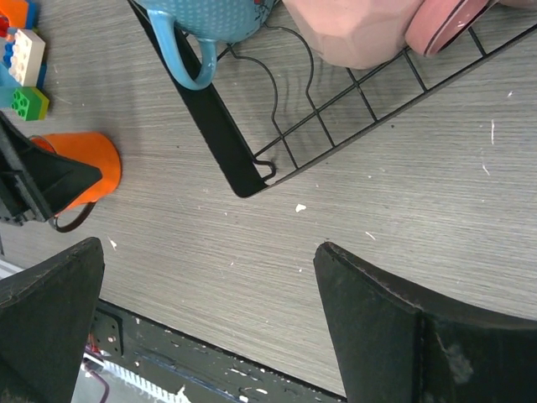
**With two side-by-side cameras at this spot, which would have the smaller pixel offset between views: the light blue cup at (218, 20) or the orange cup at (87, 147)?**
the orange cup

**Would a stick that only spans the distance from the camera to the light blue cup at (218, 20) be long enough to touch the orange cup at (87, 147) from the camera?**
no

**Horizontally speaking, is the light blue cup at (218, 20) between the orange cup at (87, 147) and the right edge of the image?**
yes

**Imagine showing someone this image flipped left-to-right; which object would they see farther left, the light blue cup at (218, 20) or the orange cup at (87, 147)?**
the light blue cup

